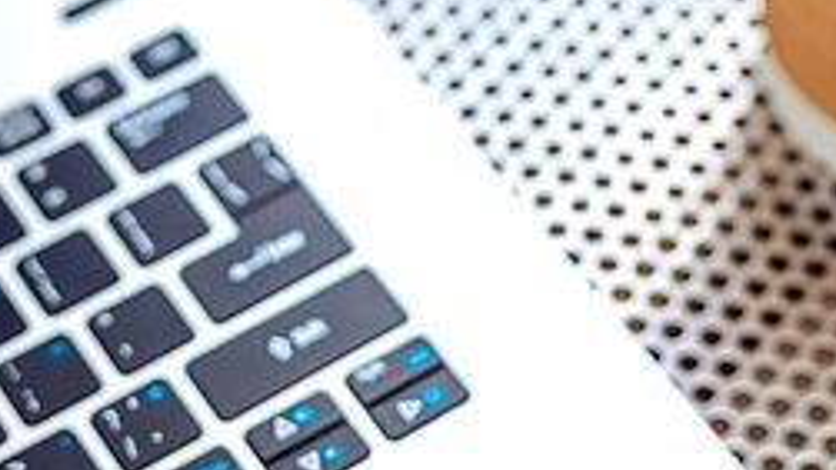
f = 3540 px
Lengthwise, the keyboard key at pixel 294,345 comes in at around 0.036 metres.
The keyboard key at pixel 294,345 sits 0.619 metres from the camera.
